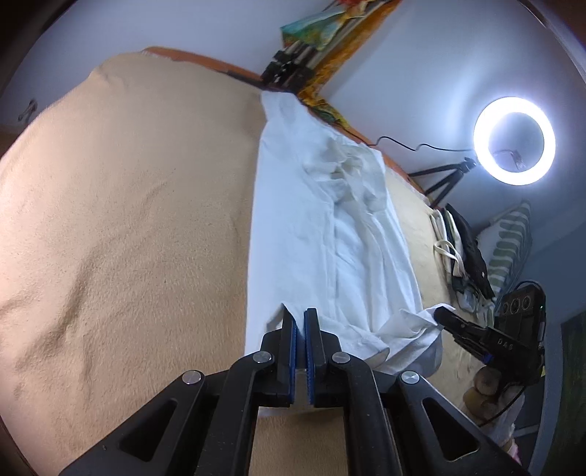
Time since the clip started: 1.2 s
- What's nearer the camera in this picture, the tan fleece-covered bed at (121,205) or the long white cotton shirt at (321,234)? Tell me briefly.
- It looks like the tan fleece-covered bed is nearer.
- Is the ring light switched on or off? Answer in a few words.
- Switched on
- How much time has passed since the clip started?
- 1.2 s have passed since the clip started.
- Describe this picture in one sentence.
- A white garment lies on a tan-covered surface in front of a black gripper, with a glowing ring light and a second black robotic device off to the right.
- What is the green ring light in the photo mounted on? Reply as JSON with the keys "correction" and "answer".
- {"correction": "The ring light glows white, not green.", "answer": "a black stand"}
